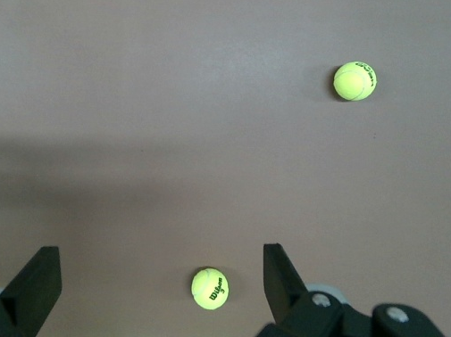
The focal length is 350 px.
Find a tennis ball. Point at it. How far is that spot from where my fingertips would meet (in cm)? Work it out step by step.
Where the fingertips would meet: at (162, 250), depth ≈ 16.4 cm
Tennis ball: at (210, 287), depth ≈ 60.9 cm
Forward = object depth - fingertip depth = 60.9 - 16.4 = 44.5 cm
Right of the fingertips ≈ 5.5 cm
Down from the fingertips ≈ 22.9 cm
Straight-line distance = √(forward² + right² + down²) = √(44.5² + 5.5² + 22.9²) = 50.3 cm
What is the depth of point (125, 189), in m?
0.66
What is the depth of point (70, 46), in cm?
63.6
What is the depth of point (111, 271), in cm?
67.3
